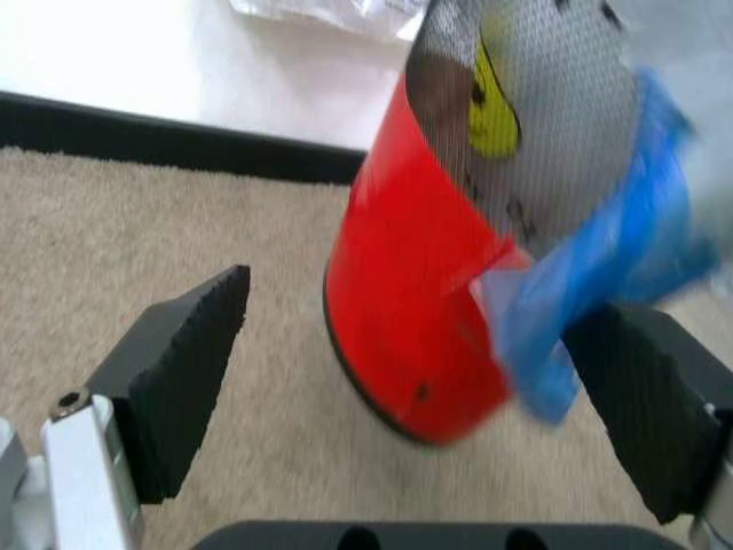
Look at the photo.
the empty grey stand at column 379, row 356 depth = Empty grey stand not found
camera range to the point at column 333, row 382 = 39.3 cm
